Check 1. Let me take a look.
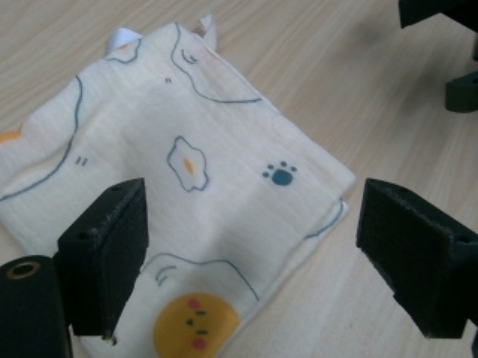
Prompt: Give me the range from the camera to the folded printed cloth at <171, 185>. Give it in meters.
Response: 0.160

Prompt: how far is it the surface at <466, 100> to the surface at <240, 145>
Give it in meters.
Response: 0.123

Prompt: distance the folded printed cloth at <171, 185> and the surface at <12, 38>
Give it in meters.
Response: 0.146

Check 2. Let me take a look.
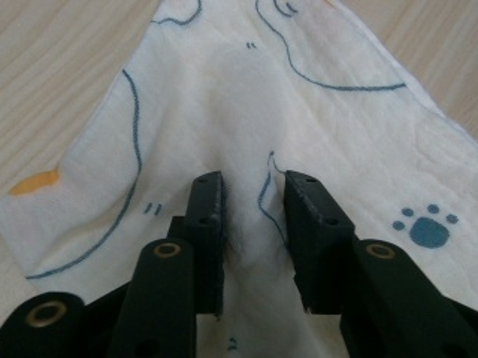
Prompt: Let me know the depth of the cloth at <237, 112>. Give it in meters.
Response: 0.104

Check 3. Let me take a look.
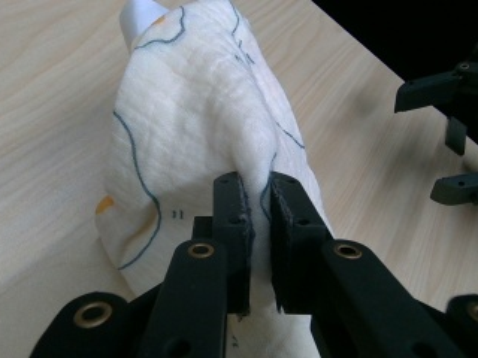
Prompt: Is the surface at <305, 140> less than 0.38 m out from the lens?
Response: yes

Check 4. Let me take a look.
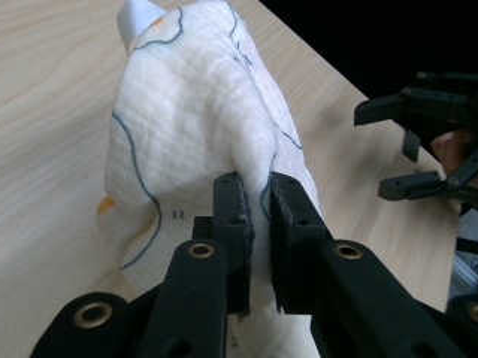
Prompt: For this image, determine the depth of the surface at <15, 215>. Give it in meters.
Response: 0.171

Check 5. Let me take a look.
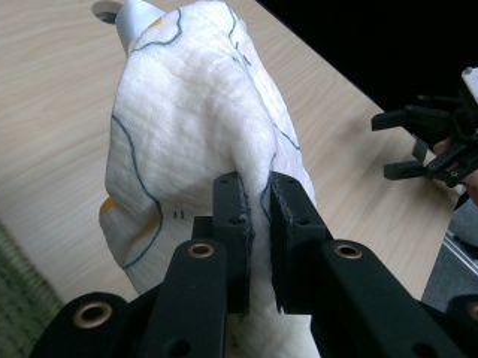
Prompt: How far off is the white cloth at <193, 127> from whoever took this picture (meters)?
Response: 0.116

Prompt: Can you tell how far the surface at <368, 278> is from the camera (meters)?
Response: 0.064

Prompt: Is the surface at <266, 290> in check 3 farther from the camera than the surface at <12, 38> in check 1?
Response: no

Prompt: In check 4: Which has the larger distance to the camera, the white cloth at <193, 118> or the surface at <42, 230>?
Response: surface at <42, 230>

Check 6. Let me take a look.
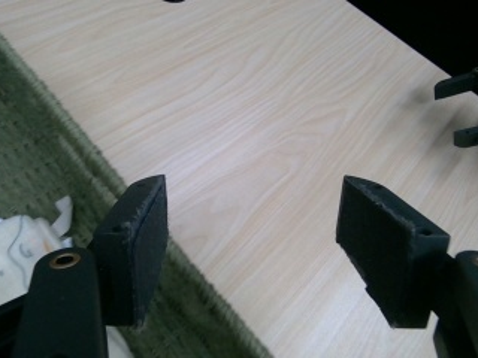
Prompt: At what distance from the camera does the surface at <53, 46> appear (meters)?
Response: 0.334

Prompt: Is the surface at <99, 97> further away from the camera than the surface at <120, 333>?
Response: yes

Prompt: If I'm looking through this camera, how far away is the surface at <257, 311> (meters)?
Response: 0.258

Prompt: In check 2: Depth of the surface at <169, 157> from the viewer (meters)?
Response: 0.102

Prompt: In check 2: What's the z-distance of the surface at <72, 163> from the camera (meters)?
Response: 0.103

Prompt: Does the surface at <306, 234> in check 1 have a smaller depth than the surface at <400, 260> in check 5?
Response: yes

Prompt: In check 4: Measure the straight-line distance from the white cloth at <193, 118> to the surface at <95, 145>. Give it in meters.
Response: 0.124

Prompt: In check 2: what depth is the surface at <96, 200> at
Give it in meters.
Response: 0.096

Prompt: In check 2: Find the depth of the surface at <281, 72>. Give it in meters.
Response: 0.115

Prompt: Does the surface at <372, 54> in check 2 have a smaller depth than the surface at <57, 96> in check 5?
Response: yes

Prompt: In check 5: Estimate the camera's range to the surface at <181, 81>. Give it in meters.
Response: 0.117

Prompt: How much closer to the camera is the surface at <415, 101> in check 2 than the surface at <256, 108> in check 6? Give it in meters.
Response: 0.235

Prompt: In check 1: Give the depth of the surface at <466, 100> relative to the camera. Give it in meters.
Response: 0.176

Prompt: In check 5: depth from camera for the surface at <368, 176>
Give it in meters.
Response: 0.442

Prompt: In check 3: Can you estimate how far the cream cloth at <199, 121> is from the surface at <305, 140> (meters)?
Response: 0.146

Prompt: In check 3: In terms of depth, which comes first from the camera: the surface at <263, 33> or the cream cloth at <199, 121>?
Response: cream cloth at <199, 121>

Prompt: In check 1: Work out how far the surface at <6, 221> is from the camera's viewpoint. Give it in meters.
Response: 0.142

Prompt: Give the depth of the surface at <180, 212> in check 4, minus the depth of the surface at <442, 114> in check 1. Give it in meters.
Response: -0.117

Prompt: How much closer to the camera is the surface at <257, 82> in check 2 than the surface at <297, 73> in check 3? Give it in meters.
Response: 0.167

